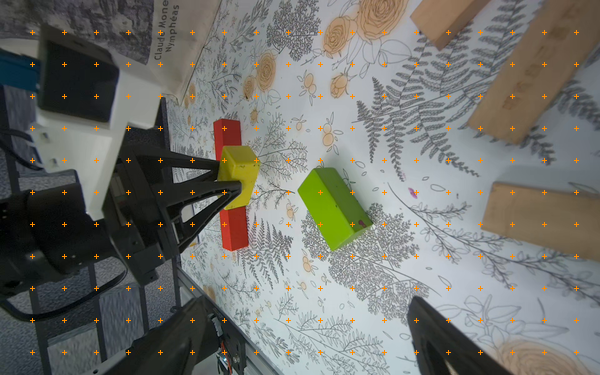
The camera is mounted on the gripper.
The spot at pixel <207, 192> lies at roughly 18.6 cm from the camera.
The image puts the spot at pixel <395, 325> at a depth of 17.1 cm.
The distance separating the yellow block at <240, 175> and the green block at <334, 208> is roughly 10.1 cm.
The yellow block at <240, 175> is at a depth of 21.0 cm.
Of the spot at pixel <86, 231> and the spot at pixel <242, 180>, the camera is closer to the spot at pixel <86, 231>.
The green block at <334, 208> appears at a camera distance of 16.7 cm.
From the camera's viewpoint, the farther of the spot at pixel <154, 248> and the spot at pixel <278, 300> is the spot at pixel <278, 300>.
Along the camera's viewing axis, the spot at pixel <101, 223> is 14.8 cm out.
